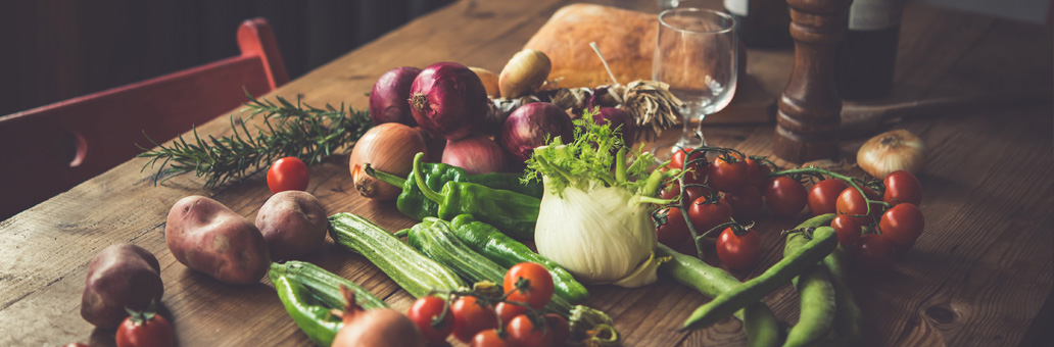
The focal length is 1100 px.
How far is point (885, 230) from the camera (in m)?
0.859
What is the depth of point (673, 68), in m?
0.998
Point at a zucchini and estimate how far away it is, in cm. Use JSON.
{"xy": [465, 257], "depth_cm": 83.8}
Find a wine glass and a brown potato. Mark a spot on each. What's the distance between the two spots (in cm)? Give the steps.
Wine glass: pixel (695, 67), depth ≈ 98.4 cm
Brown potato: pixel (217, 241), depth ≈ 81.8 cm
Gap across the image ≈ 40.9 cm
Depth gap = 98.4 - 81.8 = 16.6 cm
Total distance = sqrt(gap across the image^2 + depth gap^2) = sqrt(40.9^2 + 16.6^2) = 44.1 cm
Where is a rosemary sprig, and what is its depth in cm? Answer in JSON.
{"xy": [267, 143], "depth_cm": 103.4}
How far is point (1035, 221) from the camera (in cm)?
93.4
